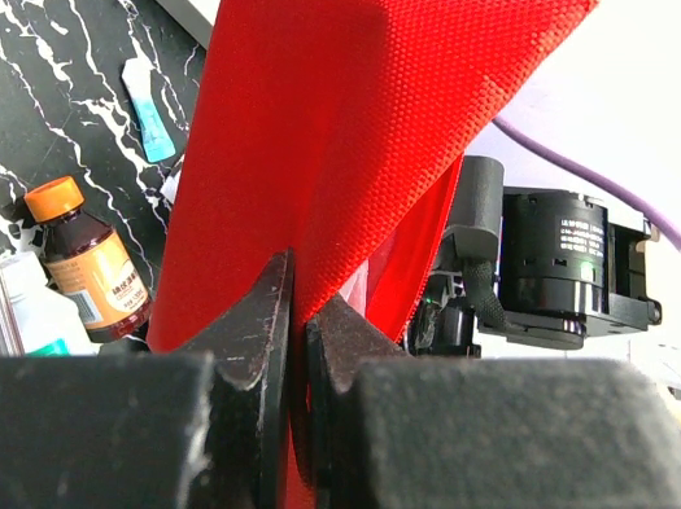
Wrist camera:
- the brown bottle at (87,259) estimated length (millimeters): 100
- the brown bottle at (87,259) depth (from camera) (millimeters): 290
